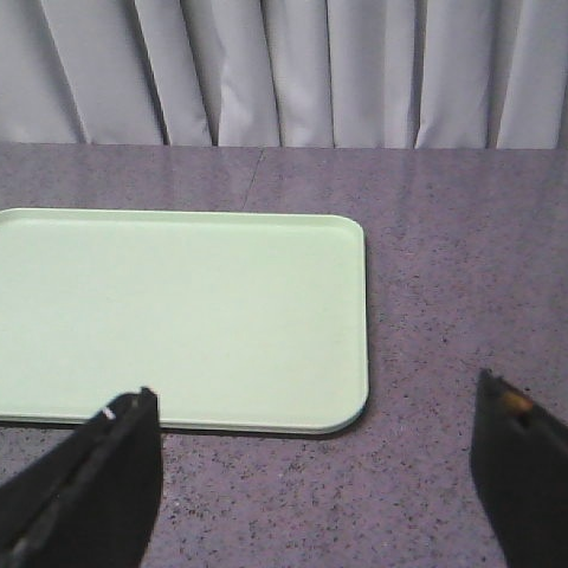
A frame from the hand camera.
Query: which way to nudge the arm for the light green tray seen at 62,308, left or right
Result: Left, as far as I can tell.
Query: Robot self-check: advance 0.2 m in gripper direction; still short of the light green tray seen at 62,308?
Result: Yes
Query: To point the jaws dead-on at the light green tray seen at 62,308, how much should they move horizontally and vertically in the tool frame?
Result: The gripper should go 0.199 m left and 0.124 m down.
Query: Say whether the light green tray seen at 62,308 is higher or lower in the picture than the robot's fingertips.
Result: The light green tray seen at 62,308 is higher in the picture.
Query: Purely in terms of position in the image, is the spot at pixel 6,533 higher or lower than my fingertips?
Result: In the image, the spot at pixel 6,533 appears lower than the fingertips.
